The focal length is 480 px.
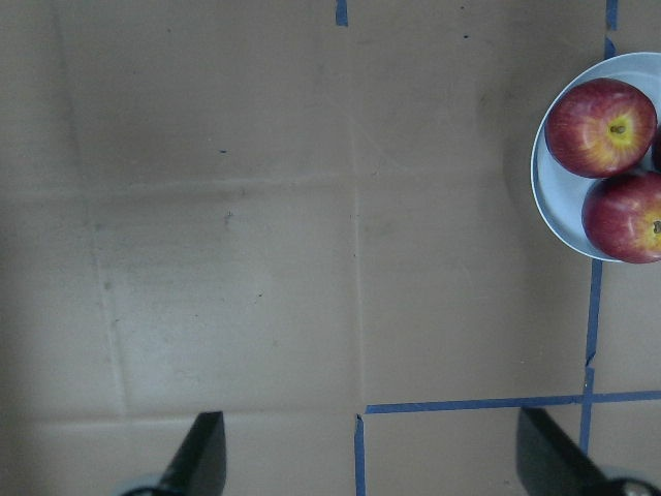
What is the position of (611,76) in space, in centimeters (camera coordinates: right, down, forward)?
(24.1, -14.9, 41.1)

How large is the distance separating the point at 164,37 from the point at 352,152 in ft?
0.625

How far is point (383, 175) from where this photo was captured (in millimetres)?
439

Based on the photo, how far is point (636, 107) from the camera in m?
0.361

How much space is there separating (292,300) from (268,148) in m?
0.145

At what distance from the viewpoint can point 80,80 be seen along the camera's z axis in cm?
42.1

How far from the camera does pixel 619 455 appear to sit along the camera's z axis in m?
0.500

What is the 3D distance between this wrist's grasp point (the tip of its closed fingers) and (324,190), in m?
0.304

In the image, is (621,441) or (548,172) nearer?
(548,172)

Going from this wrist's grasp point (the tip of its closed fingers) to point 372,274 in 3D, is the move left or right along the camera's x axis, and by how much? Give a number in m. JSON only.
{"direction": "right", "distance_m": 0.027}

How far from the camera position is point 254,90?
424 millimetres

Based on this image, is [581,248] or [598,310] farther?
[598,310]

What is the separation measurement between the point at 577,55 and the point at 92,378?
547mm

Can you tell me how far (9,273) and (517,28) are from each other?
51.7cm

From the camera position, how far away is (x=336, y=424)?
1.616 ft

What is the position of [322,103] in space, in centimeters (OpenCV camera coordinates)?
(-0.8, -13.0, 42.6)

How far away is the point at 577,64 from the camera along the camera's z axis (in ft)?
1.374

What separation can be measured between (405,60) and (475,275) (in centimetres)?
20.8

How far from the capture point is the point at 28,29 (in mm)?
413

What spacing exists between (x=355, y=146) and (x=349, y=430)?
0.940ft

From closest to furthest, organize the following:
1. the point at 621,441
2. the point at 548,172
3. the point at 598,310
the point at 548,172 < the point at 598,310 < the point at 621,441

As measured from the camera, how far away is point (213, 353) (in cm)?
47.6

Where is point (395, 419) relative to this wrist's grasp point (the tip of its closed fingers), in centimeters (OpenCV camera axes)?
(5.3, 11.6, 33.1)

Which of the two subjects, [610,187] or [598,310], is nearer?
[610,187]

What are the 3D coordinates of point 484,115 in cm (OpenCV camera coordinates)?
(13.7, -12.0, 42.8)

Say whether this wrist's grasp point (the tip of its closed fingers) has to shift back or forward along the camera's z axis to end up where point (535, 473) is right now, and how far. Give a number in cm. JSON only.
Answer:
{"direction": "back", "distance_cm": 2.8}

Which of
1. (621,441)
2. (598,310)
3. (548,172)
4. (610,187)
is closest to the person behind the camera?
(610,187)
